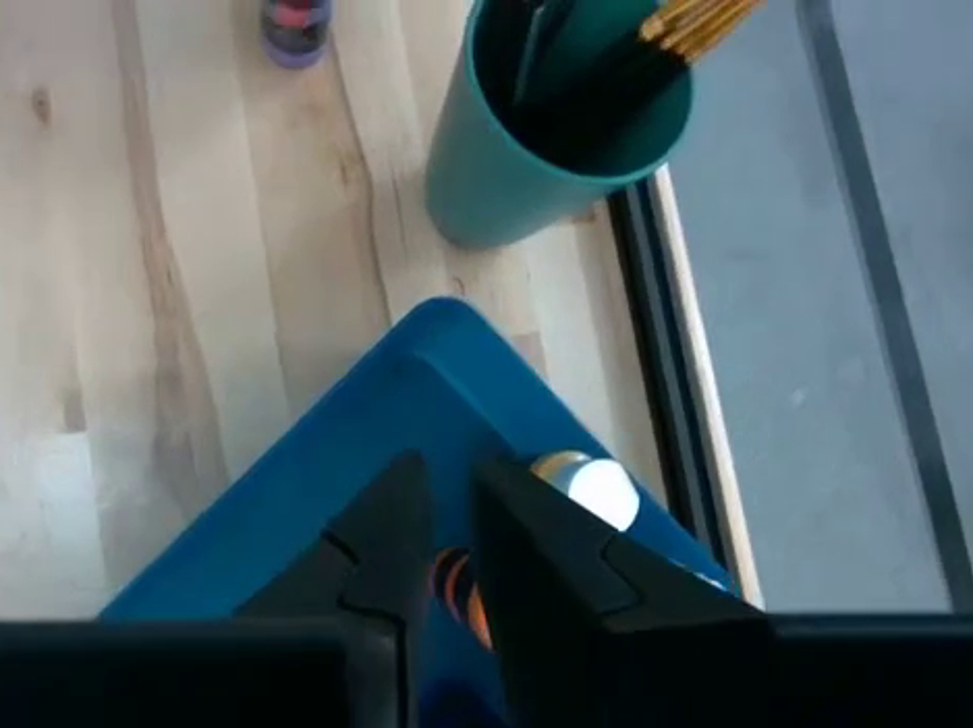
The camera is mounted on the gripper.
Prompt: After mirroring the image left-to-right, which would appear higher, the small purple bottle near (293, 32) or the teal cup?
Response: The small purple bottle

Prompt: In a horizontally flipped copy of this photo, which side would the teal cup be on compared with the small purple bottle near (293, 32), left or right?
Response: Left

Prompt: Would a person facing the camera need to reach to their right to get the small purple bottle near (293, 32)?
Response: Yes

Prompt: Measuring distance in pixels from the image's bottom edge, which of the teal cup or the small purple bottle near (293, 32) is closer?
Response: The teal cup

